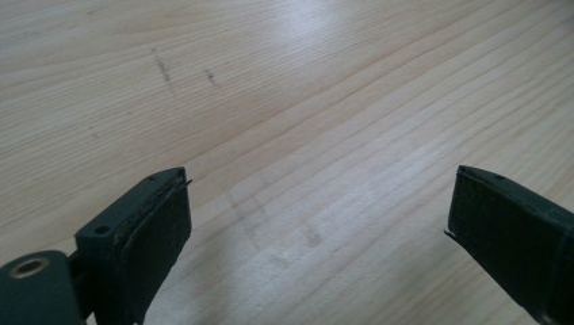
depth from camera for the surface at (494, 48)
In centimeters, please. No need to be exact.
18 centimeters
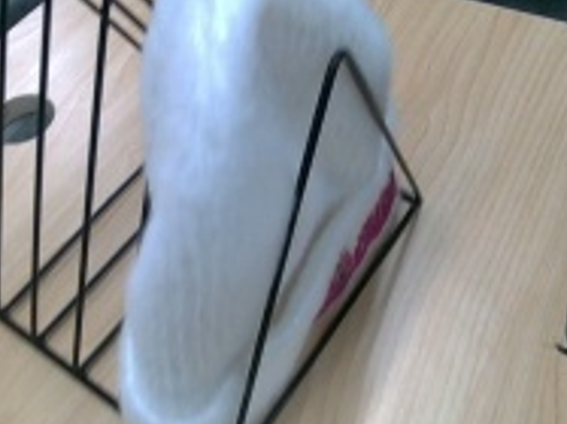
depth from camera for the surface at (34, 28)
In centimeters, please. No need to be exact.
51 centimeters
